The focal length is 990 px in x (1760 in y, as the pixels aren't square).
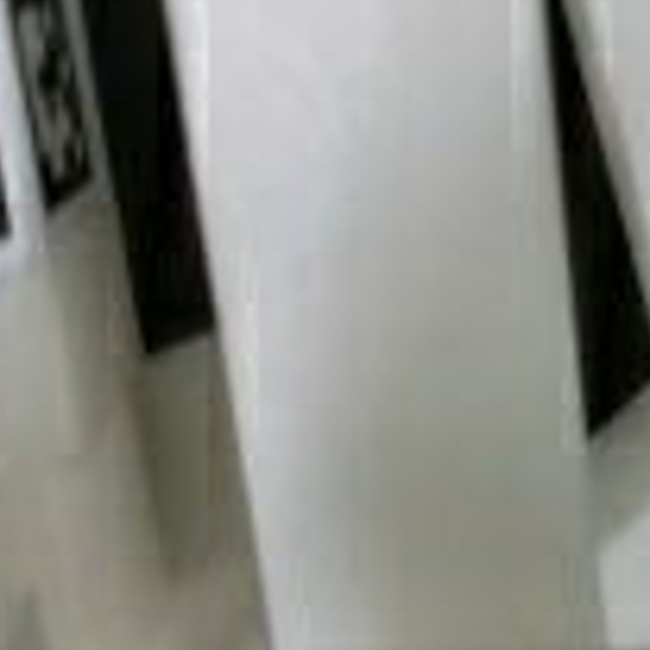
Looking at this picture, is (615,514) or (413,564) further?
(615,514)

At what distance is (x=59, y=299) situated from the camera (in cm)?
16.3

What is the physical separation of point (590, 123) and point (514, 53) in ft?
0.325

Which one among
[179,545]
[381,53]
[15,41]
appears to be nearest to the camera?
[381,53]

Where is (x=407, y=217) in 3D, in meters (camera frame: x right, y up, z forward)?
(0.007, 0.005, 0.089)

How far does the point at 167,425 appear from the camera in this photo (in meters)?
0.188

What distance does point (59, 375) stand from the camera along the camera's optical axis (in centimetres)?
16.2

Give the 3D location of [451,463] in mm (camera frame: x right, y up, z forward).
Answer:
(12, -7, 92)

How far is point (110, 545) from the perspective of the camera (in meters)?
0.173

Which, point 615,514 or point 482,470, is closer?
point 482,470

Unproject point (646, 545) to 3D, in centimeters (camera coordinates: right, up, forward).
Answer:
(5.3, -2.0, 15.9)

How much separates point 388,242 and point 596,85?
0.249 ft

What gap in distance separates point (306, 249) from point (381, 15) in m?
0.013

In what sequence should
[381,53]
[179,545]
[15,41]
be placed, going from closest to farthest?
[381,53]
[15,41]
[179,545]

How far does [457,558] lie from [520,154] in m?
0.022

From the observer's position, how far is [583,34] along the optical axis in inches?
6.03

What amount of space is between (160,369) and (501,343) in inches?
4.28

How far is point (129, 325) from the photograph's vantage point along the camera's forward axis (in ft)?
0.621

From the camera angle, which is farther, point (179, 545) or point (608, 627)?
point (179, 545)

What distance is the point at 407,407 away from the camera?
0.091 meters

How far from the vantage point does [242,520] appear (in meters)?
0.188

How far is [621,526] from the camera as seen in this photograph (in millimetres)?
161

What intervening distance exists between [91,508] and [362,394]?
0.089 meters
